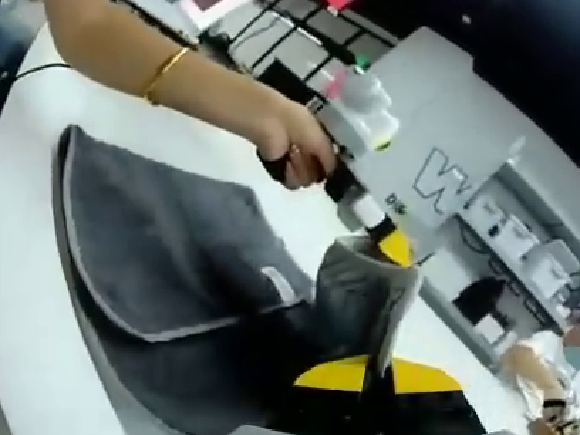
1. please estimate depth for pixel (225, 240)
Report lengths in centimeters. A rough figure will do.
approximately 36cm
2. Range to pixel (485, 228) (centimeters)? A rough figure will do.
approximately 194cm
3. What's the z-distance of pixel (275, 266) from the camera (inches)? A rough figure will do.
approximately 16in
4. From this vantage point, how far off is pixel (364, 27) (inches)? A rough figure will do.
approximately 139in
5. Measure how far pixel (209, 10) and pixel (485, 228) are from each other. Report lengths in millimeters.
approximately 2238mm
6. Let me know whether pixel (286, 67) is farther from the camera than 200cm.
yes
